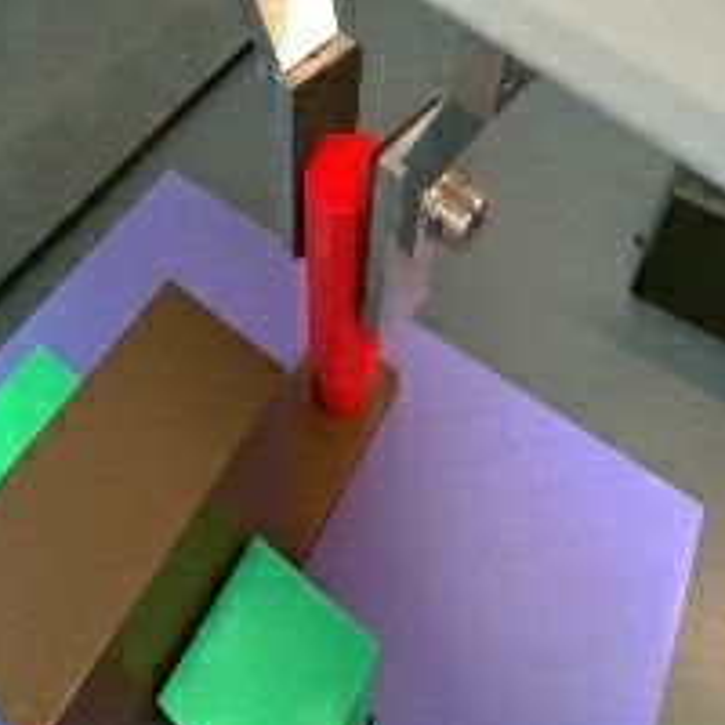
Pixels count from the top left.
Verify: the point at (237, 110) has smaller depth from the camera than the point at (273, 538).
no
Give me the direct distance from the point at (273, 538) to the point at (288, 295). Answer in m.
~0.101m
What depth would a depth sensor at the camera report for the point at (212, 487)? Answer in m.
~0.094m
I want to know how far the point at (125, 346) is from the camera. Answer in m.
~0.105m
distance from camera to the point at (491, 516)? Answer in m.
~0.180m
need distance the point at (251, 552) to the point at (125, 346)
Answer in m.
~0.039m
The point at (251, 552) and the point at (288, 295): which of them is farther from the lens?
the point at (288, 295)
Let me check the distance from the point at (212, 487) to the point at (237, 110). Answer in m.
~0.308m
